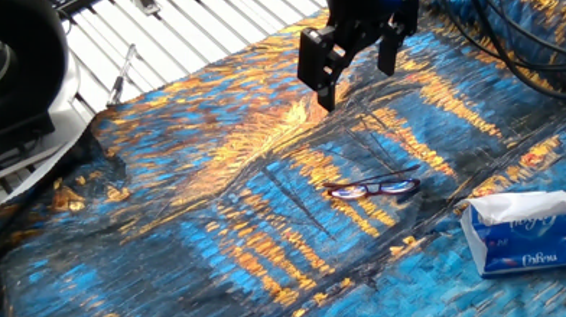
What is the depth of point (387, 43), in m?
0.73
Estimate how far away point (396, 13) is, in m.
0.72
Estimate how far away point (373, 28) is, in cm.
67.6
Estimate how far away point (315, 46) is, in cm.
63.4
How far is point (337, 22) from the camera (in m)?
0.64
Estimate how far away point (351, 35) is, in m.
0.66
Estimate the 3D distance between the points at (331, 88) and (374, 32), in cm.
7.2
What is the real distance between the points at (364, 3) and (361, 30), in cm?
4.0
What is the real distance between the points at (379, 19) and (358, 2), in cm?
5.6
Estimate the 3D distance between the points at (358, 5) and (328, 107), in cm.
12.8
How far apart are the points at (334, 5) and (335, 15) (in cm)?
1.0
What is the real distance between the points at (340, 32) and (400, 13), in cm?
10.1
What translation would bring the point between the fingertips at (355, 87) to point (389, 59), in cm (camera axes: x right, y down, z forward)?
3.7, -3.1, 0.1
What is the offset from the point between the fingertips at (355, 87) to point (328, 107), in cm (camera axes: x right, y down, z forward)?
-3.0, 2.7, -2.7
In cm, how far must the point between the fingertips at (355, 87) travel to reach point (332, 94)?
5.1
